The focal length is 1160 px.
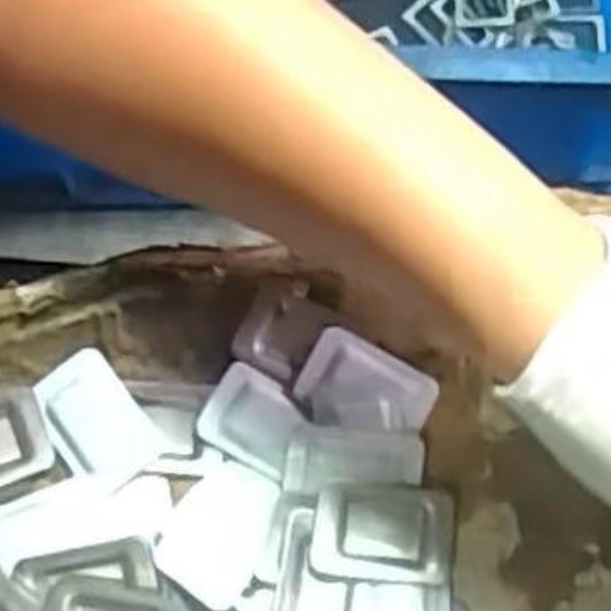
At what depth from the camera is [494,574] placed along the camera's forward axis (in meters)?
0.345

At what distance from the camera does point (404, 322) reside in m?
0.362

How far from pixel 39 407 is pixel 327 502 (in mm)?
91

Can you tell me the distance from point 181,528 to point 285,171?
0.407 ft

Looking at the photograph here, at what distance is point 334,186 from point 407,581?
129 millimetres

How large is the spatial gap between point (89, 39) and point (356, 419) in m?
0.136

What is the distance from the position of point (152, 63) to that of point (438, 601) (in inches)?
6.72

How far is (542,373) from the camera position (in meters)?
0.258

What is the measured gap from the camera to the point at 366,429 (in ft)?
1.137

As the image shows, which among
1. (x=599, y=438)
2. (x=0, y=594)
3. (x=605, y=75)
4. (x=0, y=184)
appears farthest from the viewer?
(x=0, y=184)

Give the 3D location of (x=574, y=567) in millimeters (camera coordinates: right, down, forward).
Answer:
(79, 77, 343)

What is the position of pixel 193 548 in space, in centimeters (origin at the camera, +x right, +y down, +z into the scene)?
(-3.2, 7.0, 34.3)

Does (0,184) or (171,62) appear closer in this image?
(171,62)

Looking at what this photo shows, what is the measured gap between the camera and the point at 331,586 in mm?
336

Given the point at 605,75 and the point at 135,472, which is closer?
the point at 135,472

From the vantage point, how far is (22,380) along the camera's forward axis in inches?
13.96

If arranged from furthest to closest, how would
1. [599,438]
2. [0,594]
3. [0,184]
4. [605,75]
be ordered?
[0,184] > [605,75] > [0,594] > [599,438]

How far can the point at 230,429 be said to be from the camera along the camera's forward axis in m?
0.352

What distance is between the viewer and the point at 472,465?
0.352m

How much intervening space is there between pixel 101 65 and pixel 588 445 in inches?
5.88

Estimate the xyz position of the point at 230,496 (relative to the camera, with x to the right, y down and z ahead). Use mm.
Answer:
(-22, 56, 350)

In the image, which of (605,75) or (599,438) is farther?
(605,75)

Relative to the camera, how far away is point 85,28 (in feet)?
0.935
